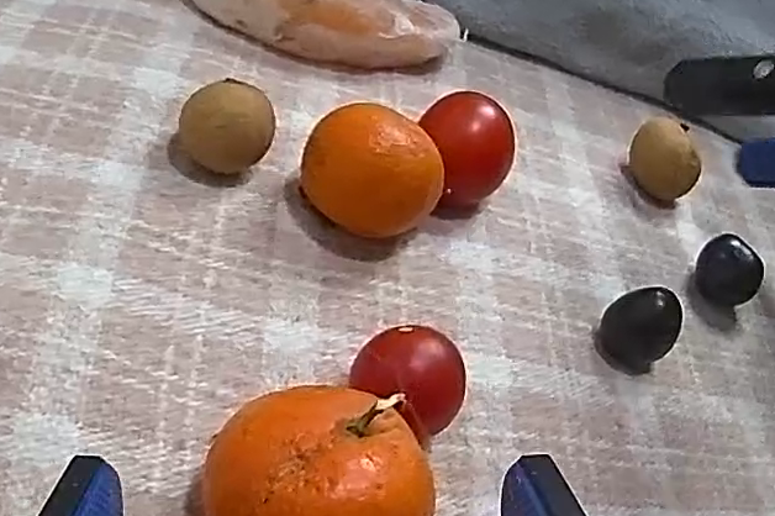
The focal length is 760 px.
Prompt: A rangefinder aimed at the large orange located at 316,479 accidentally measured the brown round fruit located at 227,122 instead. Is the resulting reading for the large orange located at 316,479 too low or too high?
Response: too high

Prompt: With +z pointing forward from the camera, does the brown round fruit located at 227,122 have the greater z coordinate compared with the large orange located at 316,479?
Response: yes

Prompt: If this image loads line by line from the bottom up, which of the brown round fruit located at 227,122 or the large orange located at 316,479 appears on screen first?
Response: the large orange

